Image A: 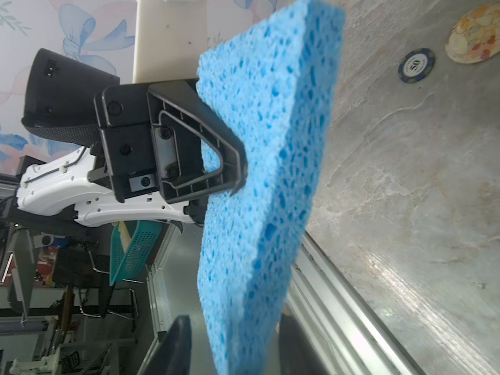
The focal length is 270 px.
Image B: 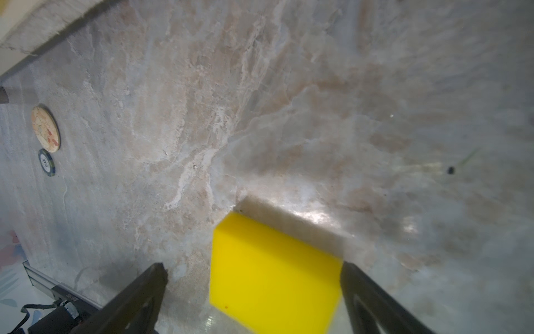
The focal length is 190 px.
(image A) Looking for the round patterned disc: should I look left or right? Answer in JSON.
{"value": "right"}
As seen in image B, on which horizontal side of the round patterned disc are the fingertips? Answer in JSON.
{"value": "right"}
